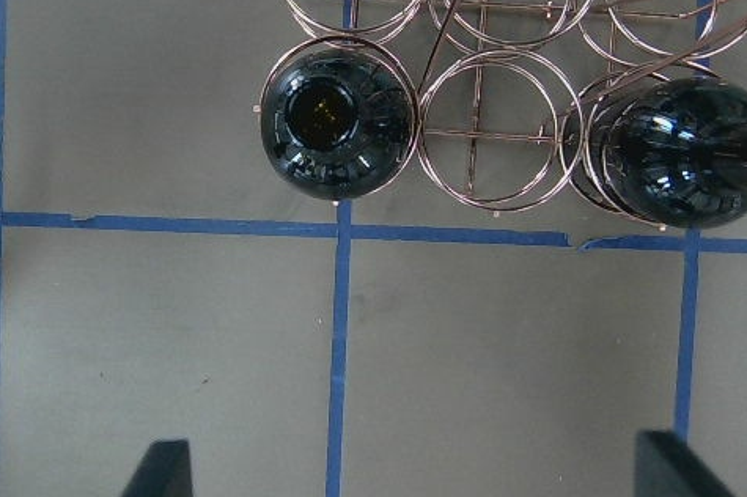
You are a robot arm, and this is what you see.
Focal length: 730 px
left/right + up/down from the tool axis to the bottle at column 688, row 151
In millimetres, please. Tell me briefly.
132 millimetres to the right and 57 millimetres up, roughly.
